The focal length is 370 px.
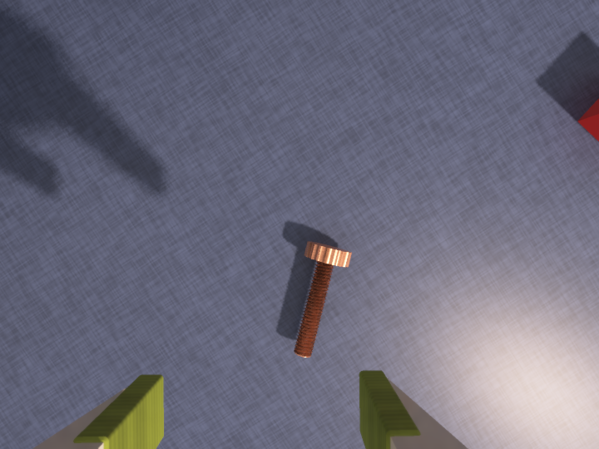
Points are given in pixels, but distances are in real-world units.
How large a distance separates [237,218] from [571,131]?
23.0 cm

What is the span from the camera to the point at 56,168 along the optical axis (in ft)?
0.818

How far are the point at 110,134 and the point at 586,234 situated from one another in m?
0.325

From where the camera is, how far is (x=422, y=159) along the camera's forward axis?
0.818ft

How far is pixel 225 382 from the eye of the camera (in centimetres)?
25.2

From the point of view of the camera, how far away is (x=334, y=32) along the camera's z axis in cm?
24.8

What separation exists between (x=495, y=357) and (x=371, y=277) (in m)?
0.100

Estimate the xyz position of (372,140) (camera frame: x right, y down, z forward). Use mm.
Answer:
(48, -56, 249)

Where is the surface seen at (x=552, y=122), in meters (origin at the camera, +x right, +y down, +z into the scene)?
(0.169, -0.068, 0.249)

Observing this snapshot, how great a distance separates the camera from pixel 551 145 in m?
0.249

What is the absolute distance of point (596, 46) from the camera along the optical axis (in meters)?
0.248

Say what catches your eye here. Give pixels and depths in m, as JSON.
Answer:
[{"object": "bolt", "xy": [318, 292], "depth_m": 0.232}]

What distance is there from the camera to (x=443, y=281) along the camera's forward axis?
251 millimetres

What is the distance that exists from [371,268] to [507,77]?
0.510 ft

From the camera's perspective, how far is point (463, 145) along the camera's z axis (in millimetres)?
249
